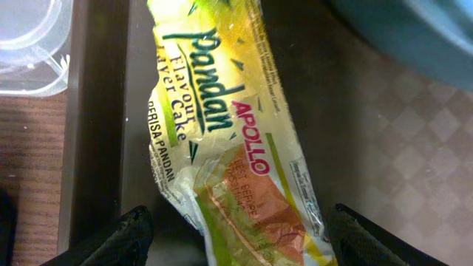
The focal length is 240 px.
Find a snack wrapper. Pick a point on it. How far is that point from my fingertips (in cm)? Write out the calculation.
Where the fingertips would meet: pixel (235, 218), depth: about 9.5 cm
Snack wrapper: pixel (230, 173), depth: about 8.4 cm
Ahead = object depth - fingertip depth = 8.4 - 9.5 = -1.1 cm
Right of the fingertips: about -0.2 cm
Down from the fingertips: about -2.0 cm
Straight-line distance = sqrt(ahead^2 + right^2 + down^2) = sqrt((-1.1)^2 + (-0.2)^2 + (-2.0)^2) = 2.3 cm
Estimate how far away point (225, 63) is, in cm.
8.5
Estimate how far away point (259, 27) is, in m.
0.086
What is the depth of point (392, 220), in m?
0.108
